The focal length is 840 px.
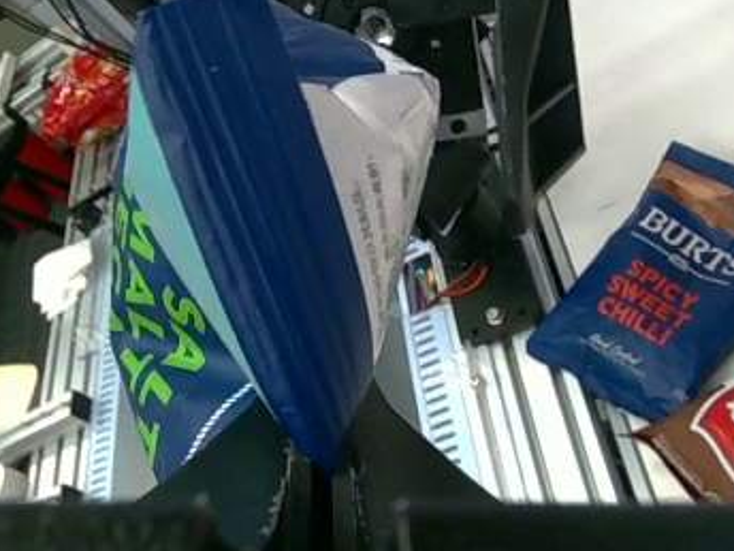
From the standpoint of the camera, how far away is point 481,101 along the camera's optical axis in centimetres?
31.5

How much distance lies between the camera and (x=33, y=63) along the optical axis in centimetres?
144.3

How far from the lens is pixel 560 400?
2.015 feet

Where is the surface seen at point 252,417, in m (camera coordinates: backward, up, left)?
(-0.102, -0.017, 0.014)

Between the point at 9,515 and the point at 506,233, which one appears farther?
the point at 506,233

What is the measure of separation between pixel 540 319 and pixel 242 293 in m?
0.581

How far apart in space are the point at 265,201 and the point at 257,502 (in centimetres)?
3.2

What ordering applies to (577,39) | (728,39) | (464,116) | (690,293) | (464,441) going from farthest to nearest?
(577,39) > (728,39) > (464,441) > (690,293) > (464,116)

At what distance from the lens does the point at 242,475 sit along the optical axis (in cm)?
8.4

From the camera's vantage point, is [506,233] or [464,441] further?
[506,233]

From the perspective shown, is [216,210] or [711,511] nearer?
[711,511]

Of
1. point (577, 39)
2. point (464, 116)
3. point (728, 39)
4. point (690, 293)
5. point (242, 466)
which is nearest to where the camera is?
point (242, 466)

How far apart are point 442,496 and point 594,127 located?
2.251 feet

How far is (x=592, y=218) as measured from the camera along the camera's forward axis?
67.7 cm

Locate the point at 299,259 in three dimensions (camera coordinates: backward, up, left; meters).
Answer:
(-0.093, 0.002, 0.008)

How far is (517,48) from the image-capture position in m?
0.256

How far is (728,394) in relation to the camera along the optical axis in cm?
49.2

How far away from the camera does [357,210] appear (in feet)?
0.342

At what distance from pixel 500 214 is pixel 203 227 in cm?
61.2

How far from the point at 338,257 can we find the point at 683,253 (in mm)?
544

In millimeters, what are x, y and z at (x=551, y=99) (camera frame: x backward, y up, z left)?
(-287, 61, -63)

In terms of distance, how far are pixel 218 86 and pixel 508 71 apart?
0.179m

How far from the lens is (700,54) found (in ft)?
2.296
